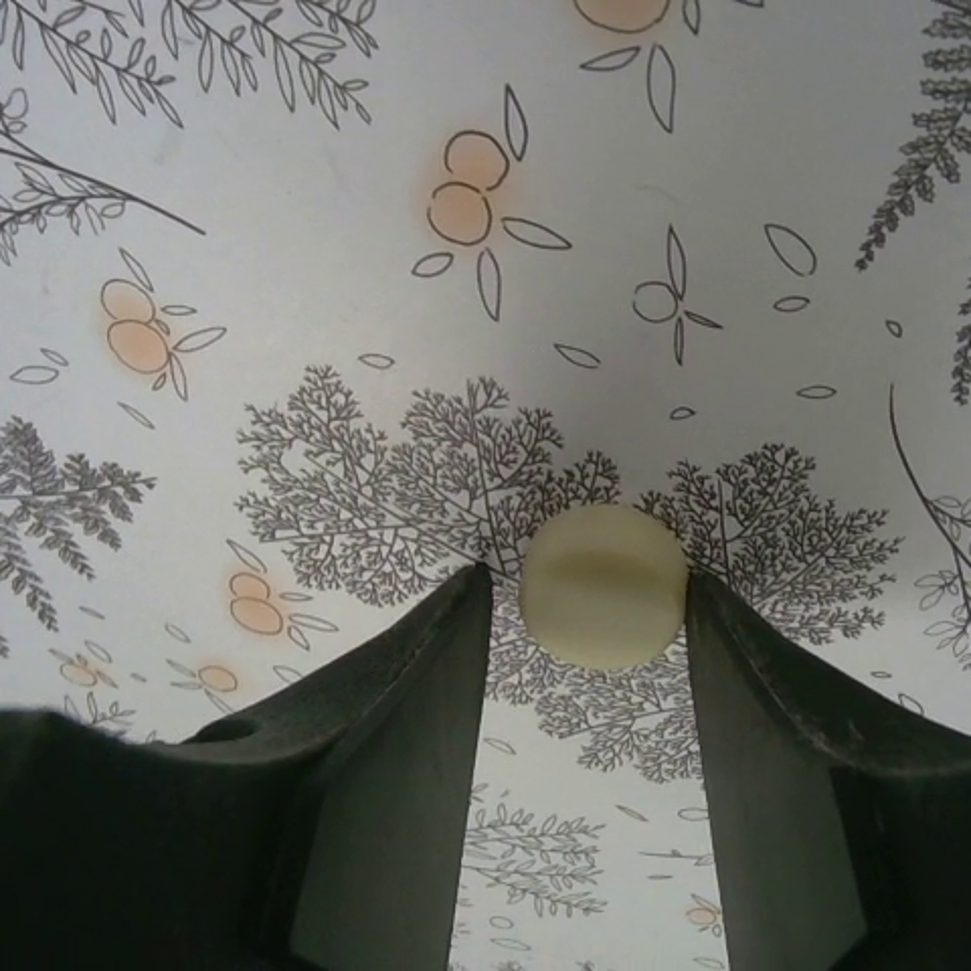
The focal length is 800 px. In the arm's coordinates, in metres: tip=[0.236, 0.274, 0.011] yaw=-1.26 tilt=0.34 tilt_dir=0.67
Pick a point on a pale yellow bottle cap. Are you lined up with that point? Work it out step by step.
Pale yellow bottle cap: at (601, 595)
Where the gripper would land: (585, 584)
Error right in the image ≈ 0.005 m
Error up in the image ≈ 0.005 m
Image right, in the arm's axes = (cos(yaw), sin(yaw)) = (cos(-1.26), sin(-1.26)) = (0.306, -0.952)
Image up, in the arm's axes = (-sin(yaw), cos(yaw)) = (0.952, 0.306)
Move = error right × image right + error up × image up = 0.005 × (0.306, -0.952) + 0.005 × (0.952, 0.306) = (0.006, -0.003) m
Goal = tip + move = (0.236, 0.274) + (0.006, -0.003) = (0.242, 0.271) m
Length of the move = √(0.006² + (-0.003)²) = 0.007 m
Lined up (within 0.02 m)? 0.007 < 0.02, so yes
